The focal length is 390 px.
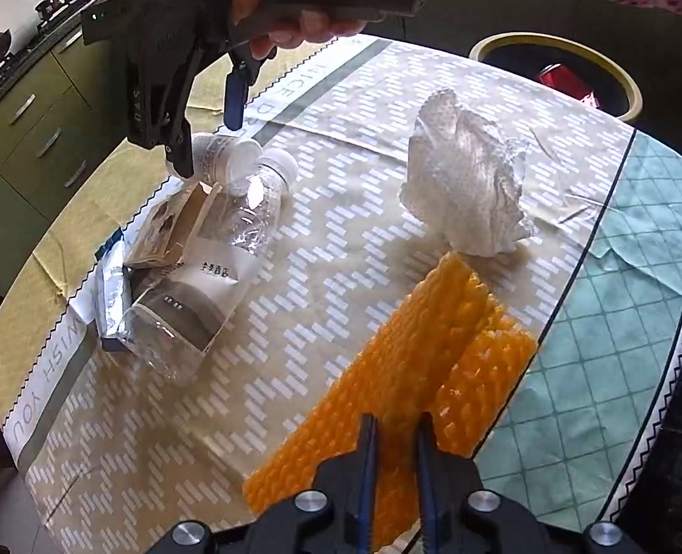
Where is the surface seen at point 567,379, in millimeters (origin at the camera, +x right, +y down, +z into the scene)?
(127, 56, 189)

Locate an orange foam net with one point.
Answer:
[404,371]

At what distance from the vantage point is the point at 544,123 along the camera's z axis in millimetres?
289

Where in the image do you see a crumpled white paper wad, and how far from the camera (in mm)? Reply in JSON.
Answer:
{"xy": [465, 173], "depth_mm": 214}

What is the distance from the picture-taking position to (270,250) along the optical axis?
0.275 m

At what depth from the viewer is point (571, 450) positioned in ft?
0.557

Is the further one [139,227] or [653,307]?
[139,227]

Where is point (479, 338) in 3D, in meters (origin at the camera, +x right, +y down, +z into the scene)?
(0.043, 0.019, 0.117)

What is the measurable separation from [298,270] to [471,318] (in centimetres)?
16.3

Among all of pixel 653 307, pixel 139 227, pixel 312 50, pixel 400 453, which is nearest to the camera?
pixel 400 453

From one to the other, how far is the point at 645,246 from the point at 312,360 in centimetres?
24.1

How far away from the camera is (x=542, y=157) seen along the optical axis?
0.270m

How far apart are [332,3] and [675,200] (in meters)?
0.288

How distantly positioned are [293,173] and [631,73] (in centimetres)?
77.8

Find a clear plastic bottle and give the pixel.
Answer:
[206,282]

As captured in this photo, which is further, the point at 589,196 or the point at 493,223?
the point at 589,196

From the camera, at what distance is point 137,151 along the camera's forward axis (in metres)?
0.397

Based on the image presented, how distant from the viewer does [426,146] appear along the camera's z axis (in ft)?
0.730

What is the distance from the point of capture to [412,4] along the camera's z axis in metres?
0.143

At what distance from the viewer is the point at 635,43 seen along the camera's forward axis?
0.511 meters
